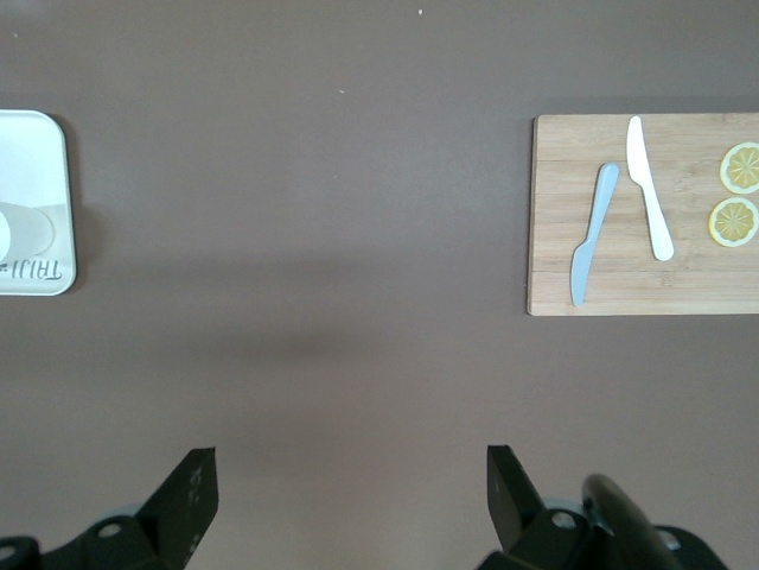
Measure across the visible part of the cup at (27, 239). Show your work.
Real span ≈ 6.3 cm
Opposite edges: (27, 207), (27, 258)
Span in pixels = 258 - 207 = 51 px
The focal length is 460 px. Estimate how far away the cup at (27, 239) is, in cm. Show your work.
Distance = focal length * real span / span in pixels = 460 * 6.3 / 51 = 56.8 cm
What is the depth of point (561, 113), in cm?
54.3
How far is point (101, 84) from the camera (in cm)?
53.9
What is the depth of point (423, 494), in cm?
61.5
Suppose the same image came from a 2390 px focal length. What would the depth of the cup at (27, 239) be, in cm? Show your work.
Distance = focal length * real span / span in pixels = 2390 * 6.3 / 51 = 295.2 cm
